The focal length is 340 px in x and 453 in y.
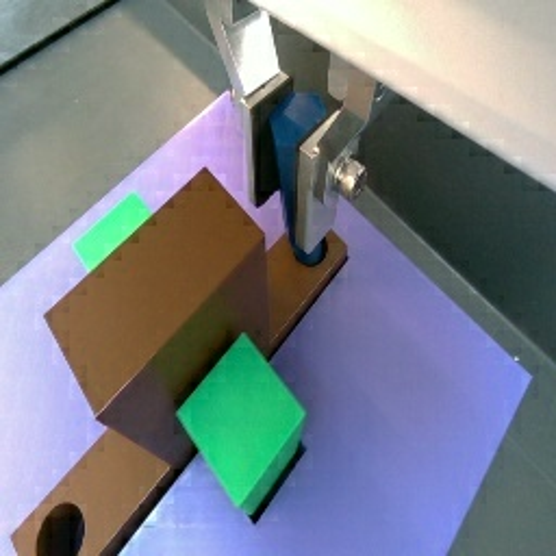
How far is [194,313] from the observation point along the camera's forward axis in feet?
0.313

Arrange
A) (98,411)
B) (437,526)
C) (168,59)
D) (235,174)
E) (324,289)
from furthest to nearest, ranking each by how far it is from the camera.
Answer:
(168,59) → (235,174) → (324,289) → (437,526) → (98,411)

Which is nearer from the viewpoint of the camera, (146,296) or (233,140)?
(146,296)

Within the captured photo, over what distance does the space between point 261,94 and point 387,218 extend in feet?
0.567

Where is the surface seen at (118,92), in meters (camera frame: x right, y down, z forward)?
(-0.149, -0.135, 0.327)

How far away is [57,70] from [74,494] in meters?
0.330

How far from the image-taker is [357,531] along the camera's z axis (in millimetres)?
143

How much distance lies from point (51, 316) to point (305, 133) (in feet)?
0.299

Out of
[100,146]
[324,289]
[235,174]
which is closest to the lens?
[324,289]

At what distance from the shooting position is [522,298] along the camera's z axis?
225 millimetres

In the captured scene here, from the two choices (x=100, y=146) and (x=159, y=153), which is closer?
(x=159, y=153)

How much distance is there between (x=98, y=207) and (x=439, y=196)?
230mm

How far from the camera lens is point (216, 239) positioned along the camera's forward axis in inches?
4.09

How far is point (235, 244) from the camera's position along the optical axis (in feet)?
0.339

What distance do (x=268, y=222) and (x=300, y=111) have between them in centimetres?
8.0

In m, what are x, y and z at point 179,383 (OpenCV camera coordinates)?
(-0.030, 0.025, 0.108)

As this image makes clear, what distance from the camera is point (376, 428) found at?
0.520 feet

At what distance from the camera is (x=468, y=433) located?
0.515 feet

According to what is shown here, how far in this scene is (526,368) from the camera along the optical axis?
22.3 cm

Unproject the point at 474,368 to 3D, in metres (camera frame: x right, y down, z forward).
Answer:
(0.102, 0.034, 0.168)

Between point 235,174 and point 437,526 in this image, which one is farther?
point 235,174

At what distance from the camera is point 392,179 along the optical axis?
0.263m
